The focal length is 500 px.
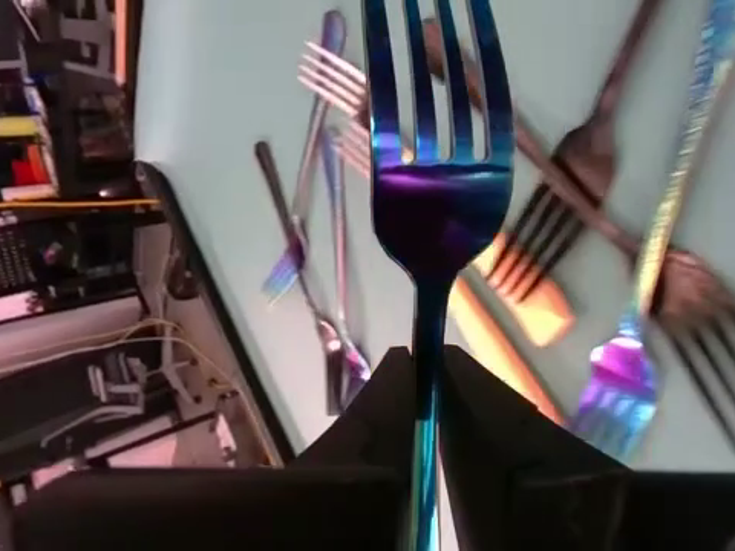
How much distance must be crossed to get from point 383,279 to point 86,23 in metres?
2.694

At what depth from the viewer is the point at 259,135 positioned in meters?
0.370

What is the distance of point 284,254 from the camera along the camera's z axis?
14.86 inches

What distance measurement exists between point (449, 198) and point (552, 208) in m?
0.113

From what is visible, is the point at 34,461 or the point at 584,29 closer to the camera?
the point at 584,29

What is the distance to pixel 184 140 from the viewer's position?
502mm

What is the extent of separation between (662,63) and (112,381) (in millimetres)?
4134

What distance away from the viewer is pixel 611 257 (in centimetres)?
17.5

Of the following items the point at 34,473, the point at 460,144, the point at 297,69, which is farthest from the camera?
the point at 34,473

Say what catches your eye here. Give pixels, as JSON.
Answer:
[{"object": "iridescent fork", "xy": [432, 140]}]

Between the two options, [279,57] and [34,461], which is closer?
[279,57]

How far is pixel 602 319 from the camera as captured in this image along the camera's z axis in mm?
183

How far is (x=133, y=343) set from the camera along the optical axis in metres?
3.964

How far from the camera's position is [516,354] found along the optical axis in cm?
21.9

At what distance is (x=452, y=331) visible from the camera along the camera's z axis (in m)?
0.250

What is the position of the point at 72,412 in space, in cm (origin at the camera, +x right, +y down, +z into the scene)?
(-204.7, 95.2, 343.3)

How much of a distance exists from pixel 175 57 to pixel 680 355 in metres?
0.473

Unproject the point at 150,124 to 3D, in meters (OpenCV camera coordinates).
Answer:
(-0.233, -0.162, 0.534)
